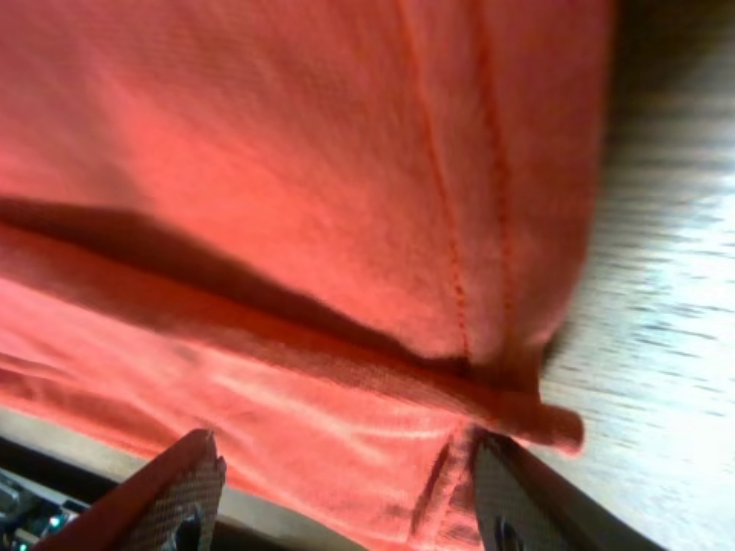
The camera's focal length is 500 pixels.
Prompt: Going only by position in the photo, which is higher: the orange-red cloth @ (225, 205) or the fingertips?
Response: the orange-red cloth @ (225, 205)

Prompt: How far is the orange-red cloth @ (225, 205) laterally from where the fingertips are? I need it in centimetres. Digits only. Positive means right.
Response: -2.0

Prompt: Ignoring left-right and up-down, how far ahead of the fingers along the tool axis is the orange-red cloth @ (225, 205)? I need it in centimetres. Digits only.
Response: 0.9

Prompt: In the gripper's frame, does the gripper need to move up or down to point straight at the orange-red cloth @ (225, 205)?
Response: up

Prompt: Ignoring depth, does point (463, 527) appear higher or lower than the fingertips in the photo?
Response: lower

